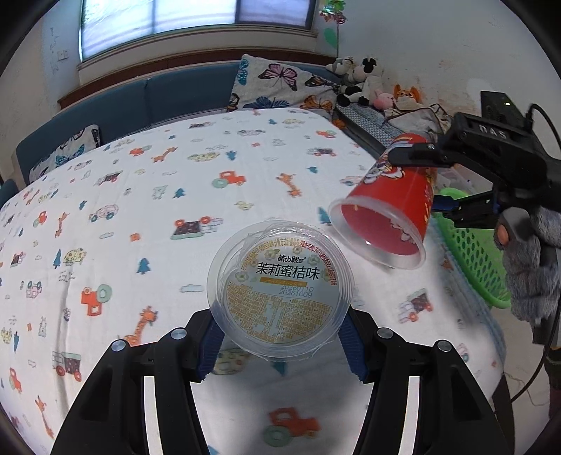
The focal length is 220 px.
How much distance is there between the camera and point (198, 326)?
0.083 metres

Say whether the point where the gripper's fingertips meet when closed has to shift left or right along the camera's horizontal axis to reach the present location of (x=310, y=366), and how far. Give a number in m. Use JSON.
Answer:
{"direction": "right", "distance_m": 0.024}

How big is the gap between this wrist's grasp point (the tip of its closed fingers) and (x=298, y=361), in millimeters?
69

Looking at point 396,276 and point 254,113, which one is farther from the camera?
point 254,113

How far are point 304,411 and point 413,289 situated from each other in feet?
0.550

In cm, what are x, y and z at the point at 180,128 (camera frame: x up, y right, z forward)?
(23.1, -20.9, 37.4)

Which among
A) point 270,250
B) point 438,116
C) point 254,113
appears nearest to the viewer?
point 270,250

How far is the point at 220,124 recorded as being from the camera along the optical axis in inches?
15.35

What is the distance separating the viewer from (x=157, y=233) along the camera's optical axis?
0.700ft

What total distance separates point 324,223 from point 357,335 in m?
0.180

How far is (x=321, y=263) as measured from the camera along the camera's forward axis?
110 mm

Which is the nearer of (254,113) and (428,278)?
(428,278)

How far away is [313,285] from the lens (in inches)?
4.04

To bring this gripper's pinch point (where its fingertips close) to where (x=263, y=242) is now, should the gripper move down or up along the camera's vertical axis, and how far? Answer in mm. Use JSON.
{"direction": "up", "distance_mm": 32}

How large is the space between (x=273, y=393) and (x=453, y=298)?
0.234m

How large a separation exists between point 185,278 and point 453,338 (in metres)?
0.296

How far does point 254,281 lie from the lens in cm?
10.2

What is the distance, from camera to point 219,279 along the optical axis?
101 mm

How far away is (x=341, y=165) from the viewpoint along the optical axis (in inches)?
13.05

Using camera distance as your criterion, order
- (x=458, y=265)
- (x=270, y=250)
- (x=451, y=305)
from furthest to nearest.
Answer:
(x=458, y=265) → (x=451, y=305) → (x=270, y=250)

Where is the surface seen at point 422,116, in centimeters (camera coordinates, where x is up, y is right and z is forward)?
(59.3, 69.2, 75.2)

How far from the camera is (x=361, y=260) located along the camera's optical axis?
0.219 metres

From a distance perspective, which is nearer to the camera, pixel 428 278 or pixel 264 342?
pixel 264 342

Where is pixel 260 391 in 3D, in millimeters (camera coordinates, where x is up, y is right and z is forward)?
(-118, -15, 135)

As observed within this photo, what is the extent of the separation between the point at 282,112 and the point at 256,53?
1.088 m

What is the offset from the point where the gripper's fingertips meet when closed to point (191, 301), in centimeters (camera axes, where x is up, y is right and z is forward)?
(-2.1, -7.8, 4.4)

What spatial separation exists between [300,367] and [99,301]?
202 millimetres
